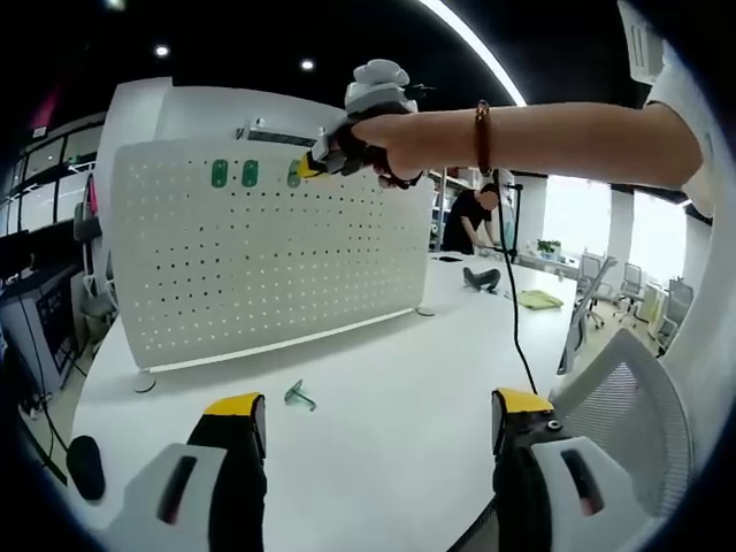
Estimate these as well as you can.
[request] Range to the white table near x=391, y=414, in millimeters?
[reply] roughly 297 millimeters
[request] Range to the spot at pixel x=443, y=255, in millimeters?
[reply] roughly 1803 millimeters
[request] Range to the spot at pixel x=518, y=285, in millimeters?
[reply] roughly 1075 millimeters
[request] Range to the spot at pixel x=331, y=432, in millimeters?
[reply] roughly 255 millimeters
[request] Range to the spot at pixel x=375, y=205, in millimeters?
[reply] roughly 504 millimeters
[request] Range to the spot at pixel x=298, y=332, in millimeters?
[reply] roughly 458 millimeters
